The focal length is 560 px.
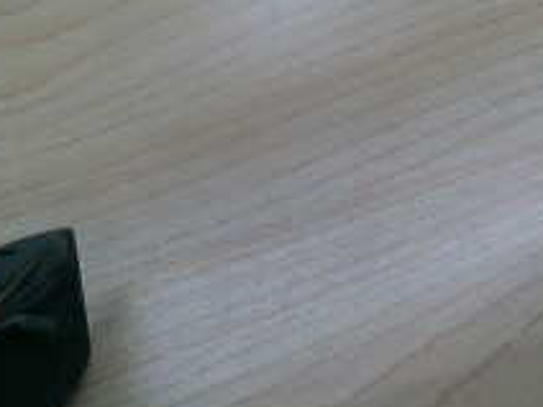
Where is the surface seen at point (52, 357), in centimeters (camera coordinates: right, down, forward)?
(-3.0, 2.1, 7.6)

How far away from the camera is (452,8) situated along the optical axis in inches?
5.08

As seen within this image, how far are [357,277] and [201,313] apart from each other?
2.9 centimetres

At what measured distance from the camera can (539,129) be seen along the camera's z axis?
11.2 cm

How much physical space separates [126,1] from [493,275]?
0.102m

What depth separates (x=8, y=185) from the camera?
113 millimetres

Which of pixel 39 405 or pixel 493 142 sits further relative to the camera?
pixel 493 142

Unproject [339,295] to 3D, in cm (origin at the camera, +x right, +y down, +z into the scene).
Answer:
(1.2, 1.7, 9.8)

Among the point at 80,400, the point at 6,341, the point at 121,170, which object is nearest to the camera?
the point at 6,341

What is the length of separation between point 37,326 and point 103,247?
0.118 ft

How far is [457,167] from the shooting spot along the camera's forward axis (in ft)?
0.358

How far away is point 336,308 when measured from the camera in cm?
9.7

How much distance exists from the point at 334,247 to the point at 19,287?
0.054 m

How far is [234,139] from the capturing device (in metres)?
0.115

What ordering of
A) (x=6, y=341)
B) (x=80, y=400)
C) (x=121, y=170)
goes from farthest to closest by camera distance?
(x=121, y=170) > (x=80, y=400) > (x=6, y=341)

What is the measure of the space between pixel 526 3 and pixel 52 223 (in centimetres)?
11.5

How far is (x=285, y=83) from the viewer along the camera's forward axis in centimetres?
12.1

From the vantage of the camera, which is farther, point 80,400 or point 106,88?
point 106,88

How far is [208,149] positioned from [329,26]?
41 millimetres

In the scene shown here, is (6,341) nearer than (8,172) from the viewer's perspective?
Yes

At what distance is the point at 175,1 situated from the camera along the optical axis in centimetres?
13.4

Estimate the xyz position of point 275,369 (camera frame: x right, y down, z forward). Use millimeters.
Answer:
(1, 28, 93)

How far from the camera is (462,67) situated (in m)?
0.121
